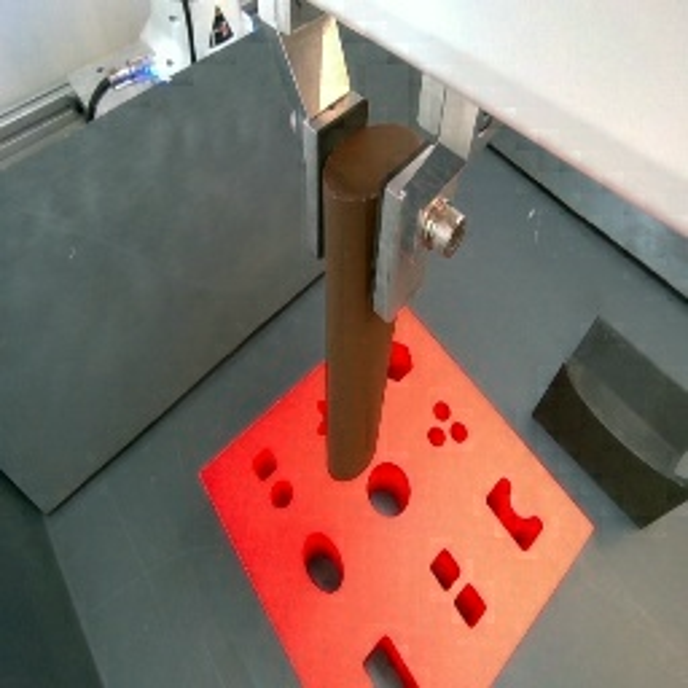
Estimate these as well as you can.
When the peg @ (358, 313) and the red block @ (511, 538) are compared by distance to the camera, the closer is the peg.
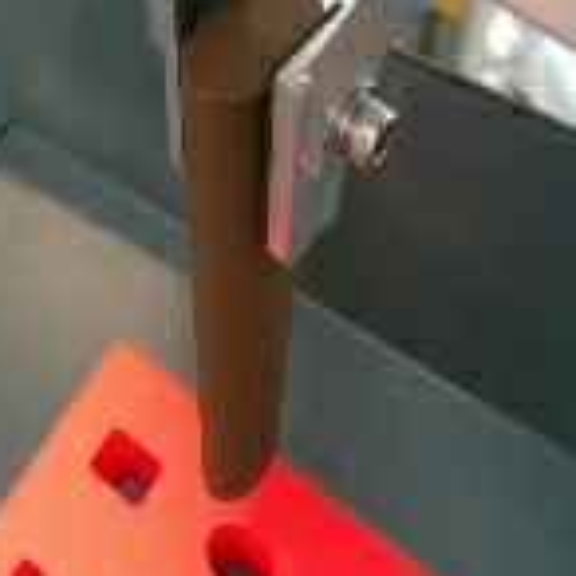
When the spot at (5, 420) and the peg @ (230, 282) are compared by distance to the camera, the closer is the peg @ (230, 282).
